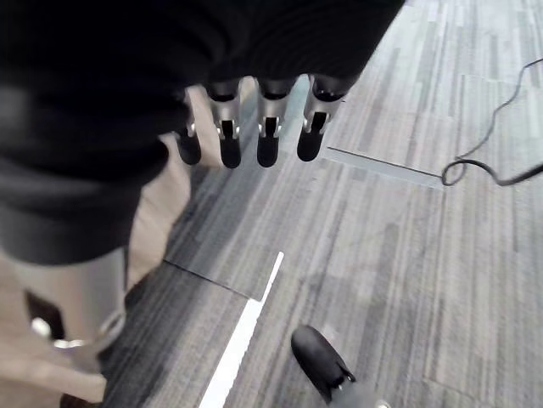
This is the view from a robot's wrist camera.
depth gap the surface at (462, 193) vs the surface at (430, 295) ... 10.2 centimeters
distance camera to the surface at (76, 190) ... 5.7 centimeters
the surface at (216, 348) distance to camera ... 52.8 centimeters
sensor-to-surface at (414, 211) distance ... 64.2 centimeters
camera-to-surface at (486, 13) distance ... 104.6 centimeters
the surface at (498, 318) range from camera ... 52.3 centimeters
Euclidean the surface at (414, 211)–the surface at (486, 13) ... 104.1 centimeters
